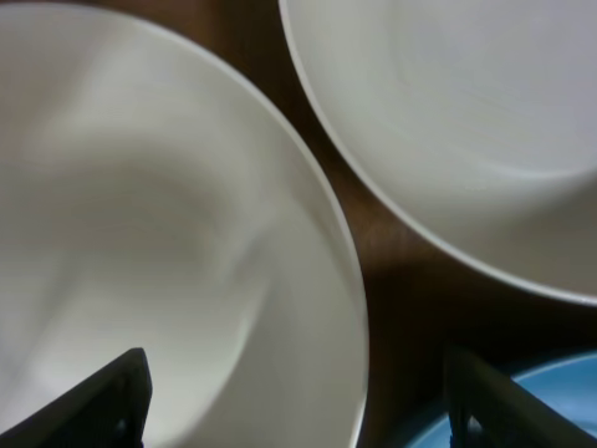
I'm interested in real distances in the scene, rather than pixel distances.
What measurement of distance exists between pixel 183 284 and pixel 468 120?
0.133m

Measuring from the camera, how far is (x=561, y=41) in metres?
0.163

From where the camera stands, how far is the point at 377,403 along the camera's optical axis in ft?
0.534

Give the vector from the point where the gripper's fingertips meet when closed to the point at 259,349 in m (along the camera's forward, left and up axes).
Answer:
(0.065, 0.013, -0.015)

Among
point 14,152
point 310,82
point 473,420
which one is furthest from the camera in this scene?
point 14,152

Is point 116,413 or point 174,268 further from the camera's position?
point 174,268

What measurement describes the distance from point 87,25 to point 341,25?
9.6 centimetres

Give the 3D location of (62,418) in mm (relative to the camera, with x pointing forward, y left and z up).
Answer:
(63, 38, -31)

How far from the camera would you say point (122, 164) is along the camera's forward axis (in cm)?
16.7

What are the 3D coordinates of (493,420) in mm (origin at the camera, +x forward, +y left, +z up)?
(70, -33, -34)

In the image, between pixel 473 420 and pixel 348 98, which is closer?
pixel 473 420

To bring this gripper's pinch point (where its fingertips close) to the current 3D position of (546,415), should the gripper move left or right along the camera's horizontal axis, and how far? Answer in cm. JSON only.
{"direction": "right", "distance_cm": 4.2}

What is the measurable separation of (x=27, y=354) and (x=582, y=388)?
0.728 ft

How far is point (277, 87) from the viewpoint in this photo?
0.545 ft

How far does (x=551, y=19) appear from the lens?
16.3cm

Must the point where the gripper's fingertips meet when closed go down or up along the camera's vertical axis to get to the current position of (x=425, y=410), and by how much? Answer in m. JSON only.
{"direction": "down", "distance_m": 0.039}

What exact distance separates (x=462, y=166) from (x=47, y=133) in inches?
6.62

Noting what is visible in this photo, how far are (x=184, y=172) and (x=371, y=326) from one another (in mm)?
99

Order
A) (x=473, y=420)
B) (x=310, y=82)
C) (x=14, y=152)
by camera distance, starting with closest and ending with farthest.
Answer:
(x=473, y=420) < (x=310, y=82) < (x=14, y=152)

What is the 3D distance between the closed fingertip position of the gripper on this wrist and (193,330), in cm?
8.1

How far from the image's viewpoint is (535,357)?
0.159m

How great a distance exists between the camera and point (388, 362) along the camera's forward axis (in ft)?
0.533

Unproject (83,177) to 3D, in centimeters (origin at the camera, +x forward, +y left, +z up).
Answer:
(16.8, 9.1, 2.0)

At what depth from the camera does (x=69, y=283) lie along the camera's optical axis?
167 mm

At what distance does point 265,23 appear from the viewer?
6.57 inches

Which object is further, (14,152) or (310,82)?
(14,152)

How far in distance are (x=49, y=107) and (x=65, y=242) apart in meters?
0.055
